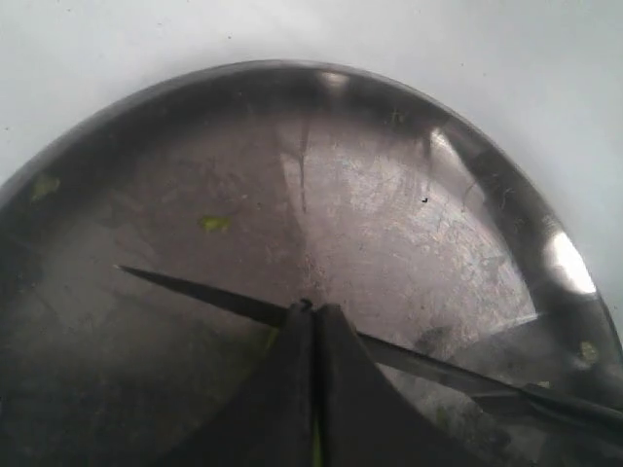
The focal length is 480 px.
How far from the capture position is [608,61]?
12.40 inches

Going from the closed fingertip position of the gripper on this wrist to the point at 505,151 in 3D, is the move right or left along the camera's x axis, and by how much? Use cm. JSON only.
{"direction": "right", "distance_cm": 9.4}

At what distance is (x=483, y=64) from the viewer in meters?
0.248

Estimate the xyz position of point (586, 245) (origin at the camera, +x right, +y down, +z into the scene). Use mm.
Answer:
(141, 17, 246)

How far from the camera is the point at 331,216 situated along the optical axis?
171mm

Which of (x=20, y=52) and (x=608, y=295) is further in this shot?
(x=608, y=295)

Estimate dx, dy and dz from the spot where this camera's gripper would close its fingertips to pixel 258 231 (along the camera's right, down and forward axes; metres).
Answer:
(-0.019, -0.026, 0.037)

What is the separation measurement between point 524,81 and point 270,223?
0.595 feet

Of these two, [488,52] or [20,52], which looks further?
[488,52]

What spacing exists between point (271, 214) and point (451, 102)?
117mm

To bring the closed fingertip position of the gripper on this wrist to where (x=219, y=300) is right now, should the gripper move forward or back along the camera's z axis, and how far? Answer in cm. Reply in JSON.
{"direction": "forward", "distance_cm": 2.6}

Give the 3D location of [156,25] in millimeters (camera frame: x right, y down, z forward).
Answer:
(-53, -64, 166)

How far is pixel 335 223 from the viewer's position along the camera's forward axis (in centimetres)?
17.1

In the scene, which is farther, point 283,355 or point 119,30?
point 119,30

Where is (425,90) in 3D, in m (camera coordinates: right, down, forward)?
(0.054, -0.056, 0.222)

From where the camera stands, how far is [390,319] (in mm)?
174

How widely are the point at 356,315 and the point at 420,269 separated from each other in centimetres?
3.4

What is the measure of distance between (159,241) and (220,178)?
28 mm

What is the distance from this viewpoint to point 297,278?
160 mm

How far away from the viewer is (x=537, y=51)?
277 millimetres

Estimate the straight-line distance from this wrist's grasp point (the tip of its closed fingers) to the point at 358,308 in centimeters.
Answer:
5.2

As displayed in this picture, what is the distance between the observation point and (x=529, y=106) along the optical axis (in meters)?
0.257

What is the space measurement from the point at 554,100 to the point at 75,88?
0.243 m

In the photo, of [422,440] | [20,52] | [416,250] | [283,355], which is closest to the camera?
[422,440]

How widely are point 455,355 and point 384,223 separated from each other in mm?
58

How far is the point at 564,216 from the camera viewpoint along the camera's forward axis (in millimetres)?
244

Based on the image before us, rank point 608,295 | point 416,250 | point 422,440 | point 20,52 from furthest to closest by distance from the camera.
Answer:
point 608,295
point 416,250
point 20,52
point 422,440
